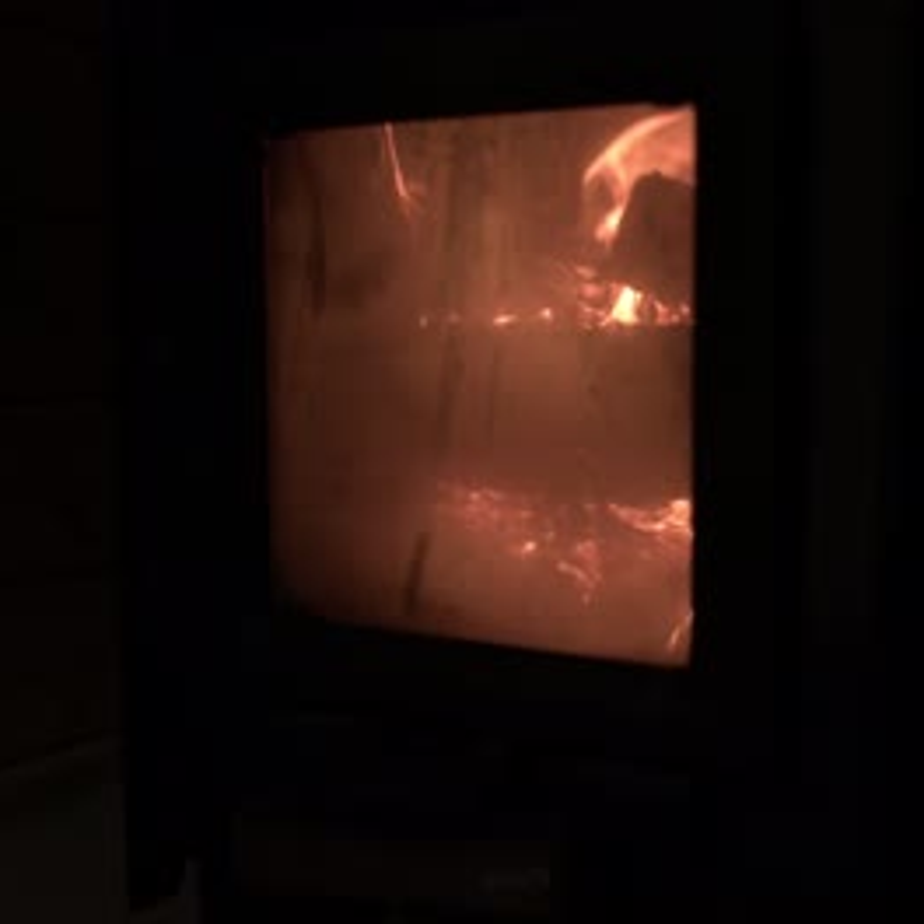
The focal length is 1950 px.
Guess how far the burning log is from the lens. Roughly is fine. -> I'd say 1.3 m.
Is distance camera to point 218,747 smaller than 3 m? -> yes
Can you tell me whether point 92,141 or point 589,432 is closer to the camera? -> Point 589,432, by the look of it.
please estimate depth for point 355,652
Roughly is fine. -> Around 1.4 m.
